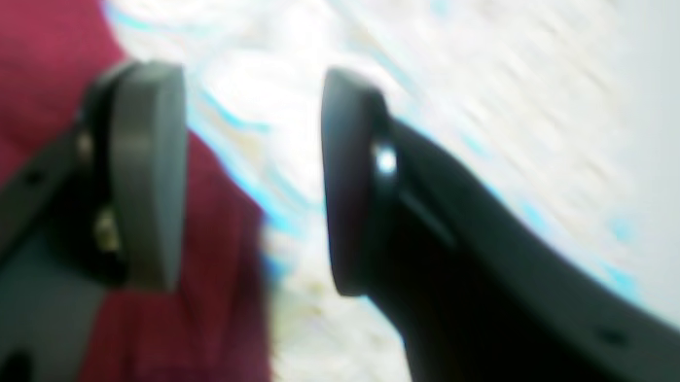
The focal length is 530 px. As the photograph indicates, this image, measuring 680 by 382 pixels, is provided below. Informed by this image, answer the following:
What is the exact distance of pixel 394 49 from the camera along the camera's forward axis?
9.37 inches

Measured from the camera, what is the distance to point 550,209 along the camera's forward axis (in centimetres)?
25.7

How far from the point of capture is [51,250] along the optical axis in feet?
0.24

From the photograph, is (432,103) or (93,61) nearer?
(93,61)

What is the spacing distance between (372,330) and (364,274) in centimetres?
14.9

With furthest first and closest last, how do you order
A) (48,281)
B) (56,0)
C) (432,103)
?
(432,103), (56,0), (48,281)

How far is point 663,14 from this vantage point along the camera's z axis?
0.27 m

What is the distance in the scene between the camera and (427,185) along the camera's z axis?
82 millimetres

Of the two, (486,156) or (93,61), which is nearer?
(93,61)

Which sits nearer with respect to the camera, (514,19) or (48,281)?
(48,281)

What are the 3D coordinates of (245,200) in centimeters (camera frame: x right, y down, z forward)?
(-4.0, 0.4, 22.2)

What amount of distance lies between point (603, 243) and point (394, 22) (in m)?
0.14

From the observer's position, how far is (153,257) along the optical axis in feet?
0.29

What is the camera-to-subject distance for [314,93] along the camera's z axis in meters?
0.23

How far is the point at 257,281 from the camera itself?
224 millimetres

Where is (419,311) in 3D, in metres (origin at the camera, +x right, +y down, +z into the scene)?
(0.011, 0.018, 0.085)

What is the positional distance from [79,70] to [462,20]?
0.17m

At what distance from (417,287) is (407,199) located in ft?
0.04

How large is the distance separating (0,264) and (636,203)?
0.885ft

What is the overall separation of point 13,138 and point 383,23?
16.6cm

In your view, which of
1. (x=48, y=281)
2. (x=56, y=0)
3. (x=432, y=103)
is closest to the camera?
(x=48, y=281)

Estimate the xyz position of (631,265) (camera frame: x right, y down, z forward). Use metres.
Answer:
(0.126, 0.032, 0.267)

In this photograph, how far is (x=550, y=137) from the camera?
0.844 ft
